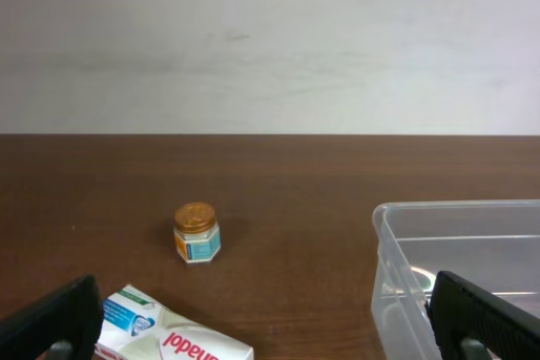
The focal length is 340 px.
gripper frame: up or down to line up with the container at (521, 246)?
For pointing at the container at (521, 246), the required vertical shift in the gripper's own frame is down.
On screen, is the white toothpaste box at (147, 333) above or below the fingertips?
The white toothpaste box at (147, 333) appears below the fingertips in the photo.
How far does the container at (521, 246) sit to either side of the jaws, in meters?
For the fingers to line up with the container at (521, 246), the hand should shift 0.217m to the right.
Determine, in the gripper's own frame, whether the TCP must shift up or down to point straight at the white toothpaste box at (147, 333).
In the gripper's frame, pointing straight at the white toothpaste box at (147, 333) requires the gripper to move down.
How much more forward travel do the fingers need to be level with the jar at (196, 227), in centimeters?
The forward offset of the jar at (196, 227) from the gripper's fingertips along the tool axis is 19.7cm.
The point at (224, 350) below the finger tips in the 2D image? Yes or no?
Yes.
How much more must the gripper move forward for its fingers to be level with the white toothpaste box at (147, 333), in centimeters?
The forward offset of the white toothpaste box at (147, 333) from the gripper's fingertips along the tool axis is 9.4cm.
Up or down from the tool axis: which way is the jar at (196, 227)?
To aim directly at the jar at (196, 227), the end effector must shift, in its own frame, down.
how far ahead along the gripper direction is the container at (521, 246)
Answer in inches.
In the gripper's forward direction, the gap from the tips to the container at (521, 246) measures 6.4in.
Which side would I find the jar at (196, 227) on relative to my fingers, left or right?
Horizontally, the jar at (196, 227) is offset from the gripper to the left.
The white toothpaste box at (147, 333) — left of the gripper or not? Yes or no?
Yes.
